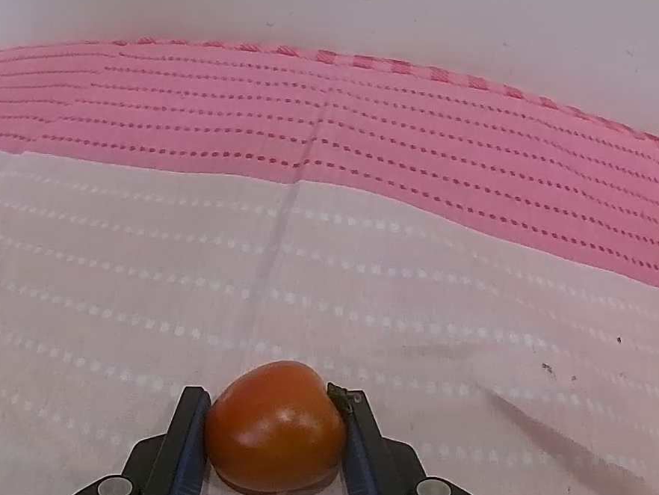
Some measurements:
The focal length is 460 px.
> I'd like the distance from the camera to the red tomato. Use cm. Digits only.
10.2
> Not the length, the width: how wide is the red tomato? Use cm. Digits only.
3.4
